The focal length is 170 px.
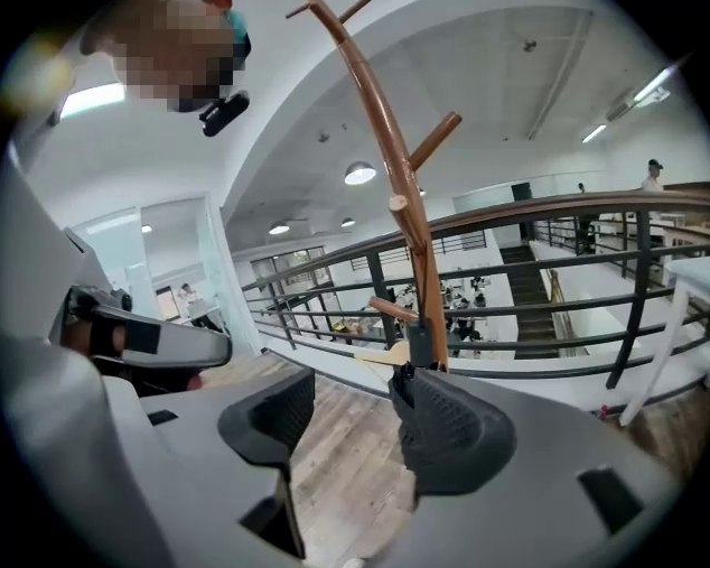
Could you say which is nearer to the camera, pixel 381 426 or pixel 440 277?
pixel 440 277

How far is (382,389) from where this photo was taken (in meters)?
1.039

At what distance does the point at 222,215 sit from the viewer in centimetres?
217.5

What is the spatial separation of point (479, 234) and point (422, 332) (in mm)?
6185

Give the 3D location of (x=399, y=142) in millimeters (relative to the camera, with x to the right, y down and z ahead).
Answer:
(57, -187, 180)

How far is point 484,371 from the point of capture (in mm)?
715

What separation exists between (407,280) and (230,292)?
7.682ft

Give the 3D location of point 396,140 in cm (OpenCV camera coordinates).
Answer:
(5.4, -18.9, 17.9)

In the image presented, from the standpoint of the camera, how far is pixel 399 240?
0.775 m

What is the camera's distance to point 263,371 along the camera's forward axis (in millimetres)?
1834

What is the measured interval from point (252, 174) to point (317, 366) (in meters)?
2.203

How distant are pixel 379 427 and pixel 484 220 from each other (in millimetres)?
1215

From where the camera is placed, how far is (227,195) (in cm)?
176.2

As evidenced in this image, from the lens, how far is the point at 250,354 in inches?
92.11

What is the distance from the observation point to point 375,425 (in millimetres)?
863

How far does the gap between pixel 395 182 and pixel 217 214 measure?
278.5 centimetres

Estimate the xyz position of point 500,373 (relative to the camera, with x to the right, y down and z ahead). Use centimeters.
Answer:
(75.0, 46.8, 64.6)

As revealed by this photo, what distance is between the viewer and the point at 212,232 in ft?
6.205

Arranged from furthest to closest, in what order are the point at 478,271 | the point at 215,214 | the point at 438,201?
the point at 438,201
the point at 215,214
the point at 478,271

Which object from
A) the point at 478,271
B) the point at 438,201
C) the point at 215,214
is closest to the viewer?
the point at 478,271

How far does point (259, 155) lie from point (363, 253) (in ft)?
5.083

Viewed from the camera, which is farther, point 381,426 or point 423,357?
point 381,426

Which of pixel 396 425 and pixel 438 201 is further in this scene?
pixel 438 201
